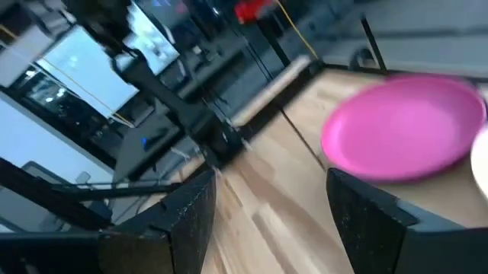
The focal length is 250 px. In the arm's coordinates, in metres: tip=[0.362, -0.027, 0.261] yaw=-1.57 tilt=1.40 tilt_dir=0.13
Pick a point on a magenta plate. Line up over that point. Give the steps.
Magenta plate: pixel (399, 132)
Spot straight below the gripper: below the picture
Offset right in the picture ≈ 0.097 m
Offset up in the picture ≈ 0.224 m
Picture right, in the arm's axes = (cos(yaw), sin(yaw)) = (cos(-1.57), sin(-1.57)) = (0.001, -1.000)
Picture up, in the arm's axes = (-sin(yaw), cos(yaw)) = (1.000, 0.001)
Move = offset right × picture right + offset up × picture up = 0.097 × (0.001, -1.000) + 0.224 × (1.000, 0.001) = (0.224, -0.097) m
New position = tip + move = (0.362, -0.027) + (0.224, -0.097) = (0.586, -0.124) m
Length of the move = √(0.224² + (-0.097)²) = 0.244 m
Already lined up (within 0.02 m)? 0.244 ≥ 0.02, so no
